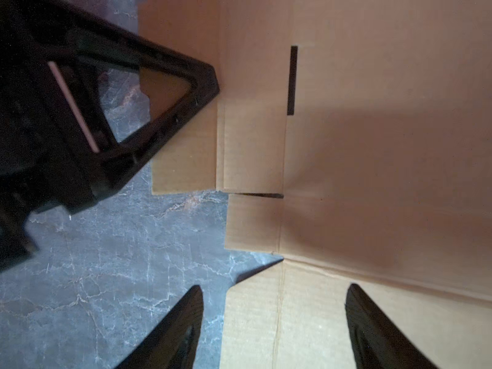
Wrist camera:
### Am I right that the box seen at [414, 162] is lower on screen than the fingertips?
no

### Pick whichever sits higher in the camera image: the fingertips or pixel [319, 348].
the fingertips

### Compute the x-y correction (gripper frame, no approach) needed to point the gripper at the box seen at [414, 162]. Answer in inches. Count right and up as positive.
3.3, 1.6

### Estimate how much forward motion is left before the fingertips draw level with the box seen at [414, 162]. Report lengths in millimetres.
50

